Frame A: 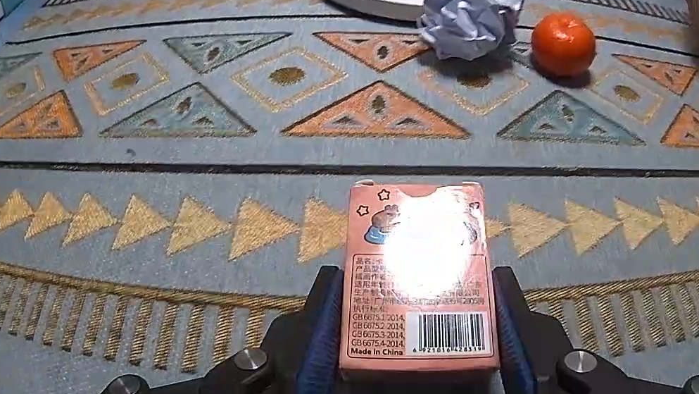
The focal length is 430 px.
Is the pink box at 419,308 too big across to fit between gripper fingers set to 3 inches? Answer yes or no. no
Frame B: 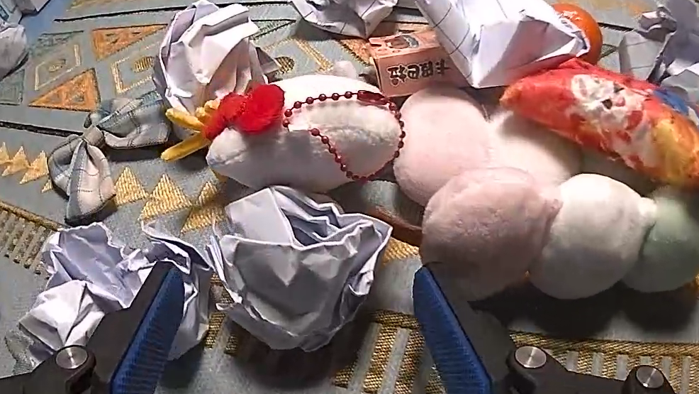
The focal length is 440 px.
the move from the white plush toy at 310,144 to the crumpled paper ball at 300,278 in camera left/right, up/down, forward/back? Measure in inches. left by 0.1 inches, down by 1.4 inches, back by 0.5 inches
